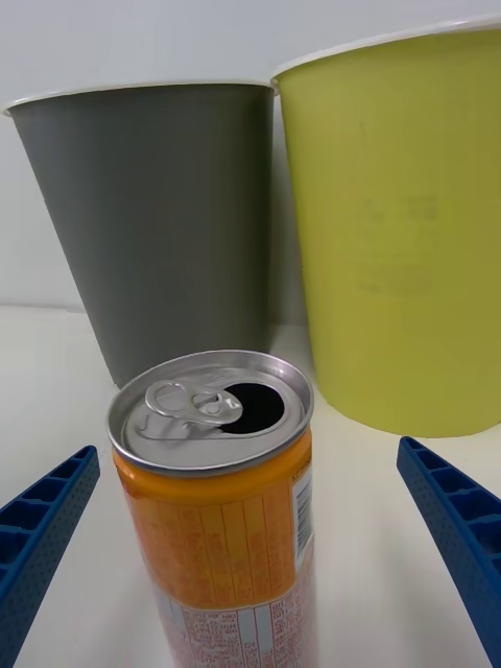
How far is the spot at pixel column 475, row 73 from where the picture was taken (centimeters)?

17.0 cm from the camera.

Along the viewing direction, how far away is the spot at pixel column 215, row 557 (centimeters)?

Depth: 9.1 cm.

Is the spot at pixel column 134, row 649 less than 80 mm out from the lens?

no

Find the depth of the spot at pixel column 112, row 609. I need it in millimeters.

Roughly 190 mm.

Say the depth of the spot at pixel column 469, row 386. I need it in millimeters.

Roughly 256 mm from the viewpoint.

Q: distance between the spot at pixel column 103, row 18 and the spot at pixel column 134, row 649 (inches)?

20.2 in or so.

